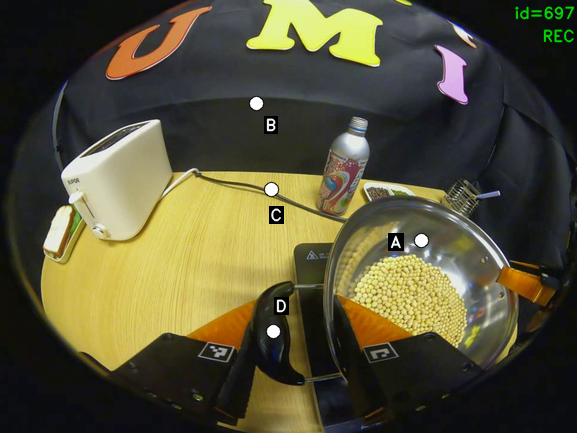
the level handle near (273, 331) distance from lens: 9.2 centimetres
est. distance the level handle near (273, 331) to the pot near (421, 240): 21.9 centimetres
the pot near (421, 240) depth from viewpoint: 20.7 centimetres
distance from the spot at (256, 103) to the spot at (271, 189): 26.2 centimetres
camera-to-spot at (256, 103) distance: 39.9 centimetres
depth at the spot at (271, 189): 37.7 centimetres
